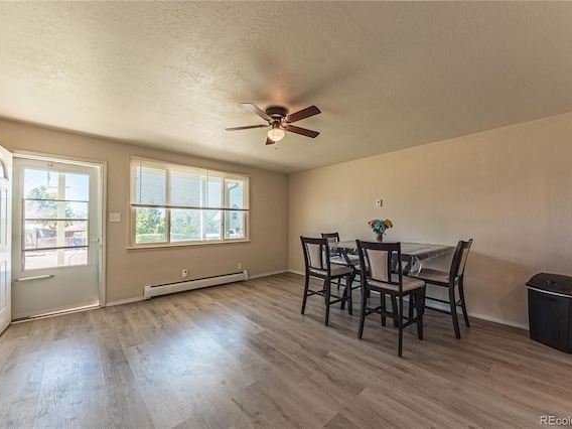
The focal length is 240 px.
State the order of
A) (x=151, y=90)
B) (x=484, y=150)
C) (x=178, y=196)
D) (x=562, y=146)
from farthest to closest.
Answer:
(x=178, y=196) → (x=484, y=150) → (x=562, y=146) → (x=151, y=90)

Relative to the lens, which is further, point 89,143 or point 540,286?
point 89,143

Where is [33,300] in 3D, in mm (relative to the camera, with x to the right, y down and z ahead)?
(-3254, 1107, 3093)

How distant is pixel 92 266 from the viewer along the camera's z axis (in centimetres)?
352

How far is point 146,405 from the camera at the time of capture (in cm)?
165

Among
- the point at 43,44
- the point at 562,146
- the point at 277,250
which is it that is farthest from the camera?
the point at 277,250

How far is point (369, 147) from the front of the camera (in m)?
3.89

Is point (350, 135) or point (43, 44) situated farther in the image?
point (350, 135)

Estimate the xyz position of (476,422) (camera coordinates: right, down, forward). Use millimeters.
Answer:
(1172, 1280, 1518)

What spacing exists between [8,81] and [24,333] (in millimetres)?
2565

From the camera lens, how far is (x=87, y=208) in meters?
3.49

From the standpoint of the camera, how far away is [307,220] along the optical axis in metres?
5.55

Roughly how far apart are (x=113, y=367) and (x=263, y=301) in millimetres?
2023

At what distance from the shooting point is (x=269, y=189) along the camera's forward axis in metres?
5.65

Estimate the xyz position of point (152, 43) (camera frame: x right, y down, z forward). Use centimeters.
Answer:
(-89, -113, 160)

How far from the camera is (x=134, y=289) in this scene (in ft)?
12.3

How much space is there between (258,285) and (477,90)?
4.15 m

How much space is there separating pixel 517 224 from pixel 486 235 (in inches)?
12.6

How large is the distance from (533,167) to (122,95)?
449cm

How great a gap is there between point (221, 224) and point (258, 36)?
3720 millimetres

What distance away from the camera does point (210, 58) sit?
1.76 m

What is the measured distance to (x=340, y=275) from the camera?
312cm
